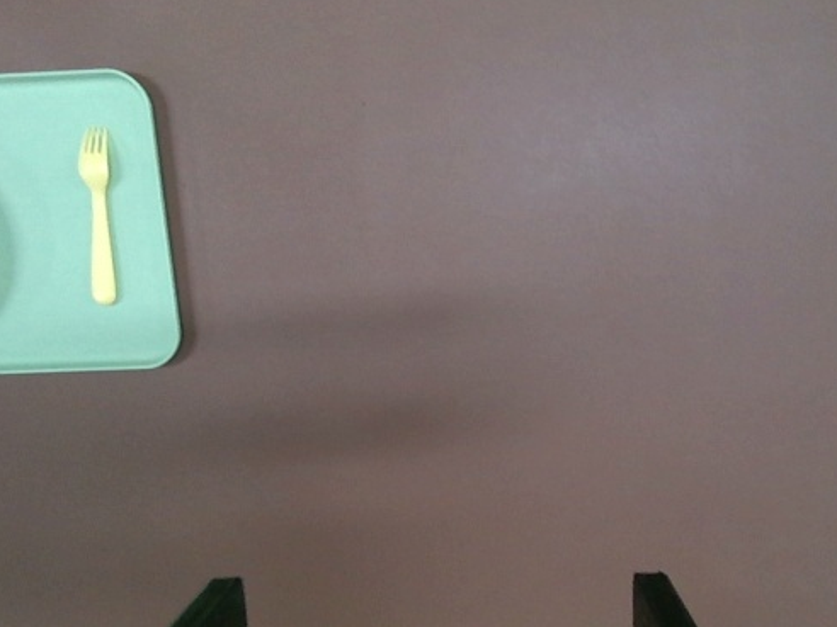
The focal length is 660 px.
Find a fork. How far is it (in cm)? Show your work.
Position in the image: (96, 141)
Edge pixels: (92, 128), (100, 302)
Apparent size = sqrt((100 - 92)^2 + (302 - 128)^2) = 174 px
Real size ≈ 15.5 cm
Distance = focal length * real size / apparent size = 660 * 15.5 / 174 = 58.8 cm
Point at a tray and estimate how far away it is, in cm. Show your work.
Position in the image: (9, 129)
Edge pixels: (49, 73), (58, 370)
Apparent size = sqrt((58 - 49)^2 + (370 - 73)^2) = 297 px
Real size ≈ 26.9 cm
Distance = focal length * real size / apparent size = 660 * 26.9 / 297 = 59.8 cm
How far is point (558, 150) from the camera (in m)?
0.56
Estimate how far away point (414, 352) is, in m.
0.61
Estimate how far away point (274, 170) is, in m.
0.58
